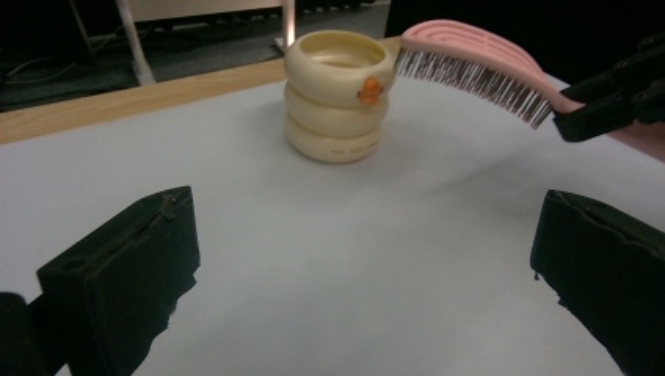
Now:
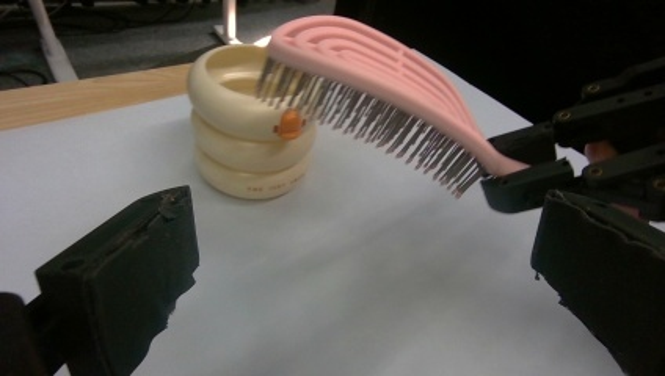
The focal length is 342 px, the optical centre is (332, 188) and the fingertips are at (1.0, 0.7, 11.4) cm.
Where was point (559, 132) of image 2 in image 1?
[617, 79]
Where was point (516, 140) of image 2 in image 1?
[581, 87]
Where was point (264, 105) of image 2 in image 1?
[350, 74]
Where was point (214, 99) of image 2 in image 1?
[308, 72]
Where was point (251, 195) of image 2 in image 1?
[334, 158]
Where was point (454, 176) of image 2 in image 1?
[532, 114]
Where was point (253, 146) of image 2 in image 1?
[338, 112]
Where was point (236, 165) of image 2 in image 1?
[323, 130]
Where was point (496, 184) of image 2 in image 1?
[564, 118]
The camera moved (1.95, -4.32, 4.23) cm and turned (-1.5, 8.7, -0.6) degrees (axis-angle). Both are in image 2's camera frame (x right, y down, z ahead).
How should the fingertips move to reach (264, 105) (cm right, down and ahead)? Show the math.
Same point in image 1: (350, 74)
Lens distortion: small
Corrected for the turn = (350, 74) rotated by (1.5, -8.7, 0.6) degrees = (299, 63)
Parallax in y = 63 - 105 = -42 px
Pixels from centre = 63 - 188 = -125 px
Depth = (focal length × move down - pixels from centre × move ahead) / parallax = (342 × (-4.32) - (-125) × 4.23) / (-42) = (-1477.44 - (-528.75)) / (-42) = -948.69 / (-42) = 22.6 cm
Right of the camera = (x - centre x) × depth / focal length = (264 - 332) × 22.6 / 342 = -4.5 cm
Down from the camera = (y - centre y) × depth / focal length = (105 - 188) × 22.6 / 342 = -5.5 cm
From the fingertips = (right, down, depth) - fingertips = (-4.5, -5.5, 22.6) - (1.0, 0.7, 11.4) = (-5.5, -6.2, 11.2) cm
Between the fingers? no
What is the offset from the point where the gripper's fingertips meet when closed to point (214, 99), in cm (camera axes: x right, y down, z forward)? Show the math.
Same point in image 1: (308, 72)
Lens distortion: small
Corrected for the turn = (308, 72) rotated by (1.5, -8.7, 0.6) degrees = (256, 59)
Parallax in x = 256 - 214 = 42 px
Pixels from centre = 256 - 332 = -76 px
Depth = (focal length × move right - pixels from centre × move ahead) / parallax = (342 × 1.95 - (-76) × 4.23) / 42 = (666.9 - (-321.48)) / 42 = 988.38 / 42 = 23.5 cm
Right of the camera = (x - centre x) × depth / focal length = (214 - 332) × 23.5 / 342 = -8.1 cm
Down from the camera = (y - centre y) × depth / focal length = (99 - 188) × 23.5 / 342 = -6.1 cm
From the fingertips = (right, down, depth) - fingertips = (-8.1, -6.1, 23.5) - (1.0, 0.7, 11.4) = (-9.1, -6.8, 12.1) cm
Between the fingers? no
